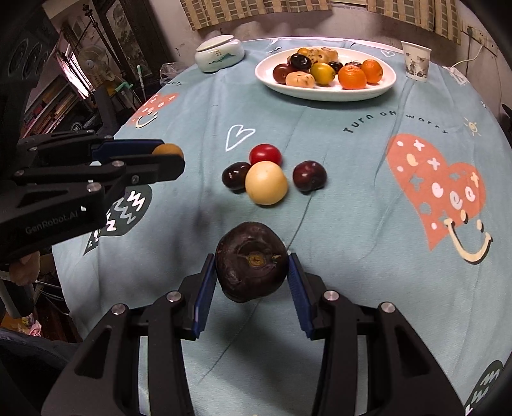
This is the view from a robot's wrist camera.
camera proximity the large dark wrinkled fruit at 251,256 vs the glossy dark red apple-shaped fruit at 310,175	the large dark wrinkled fruit
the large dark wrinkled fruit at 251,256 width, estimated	42 mm
